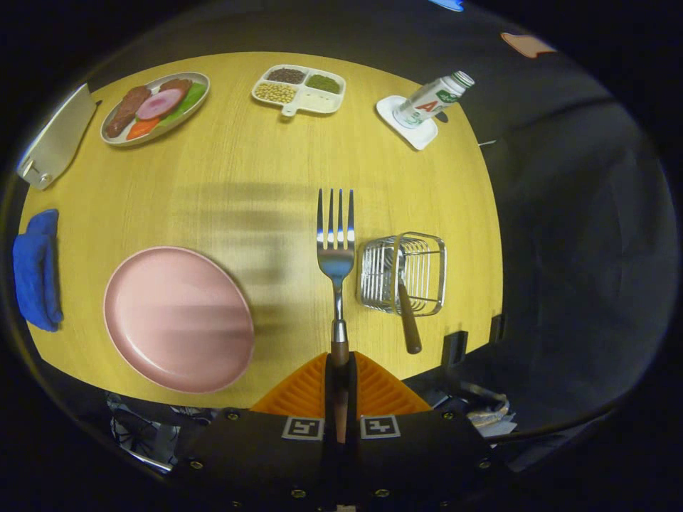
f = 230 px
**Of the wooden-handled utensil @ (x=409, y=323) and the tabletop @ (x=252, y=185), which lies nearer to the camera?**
wooden-handled utensil

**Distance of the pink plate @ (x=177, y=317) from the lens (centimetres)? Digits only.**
23.1

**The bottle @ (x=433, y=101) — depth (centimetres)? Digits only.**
30.0

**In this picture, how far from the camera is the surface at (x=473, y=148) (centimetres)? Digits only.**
51.6

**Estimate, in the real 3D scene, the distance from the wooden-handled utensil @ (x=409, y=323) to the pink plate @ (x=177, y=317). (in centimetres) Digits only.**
27.3

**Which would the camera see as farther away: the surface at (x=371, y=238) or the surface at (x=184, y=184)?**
surface at (x=371, y=238)

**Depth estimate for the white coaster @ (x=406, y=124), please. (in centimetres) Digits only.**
39.5

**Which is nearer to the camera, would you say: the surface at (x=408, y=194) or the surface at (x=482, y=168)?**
surface at (x=408, y=194)

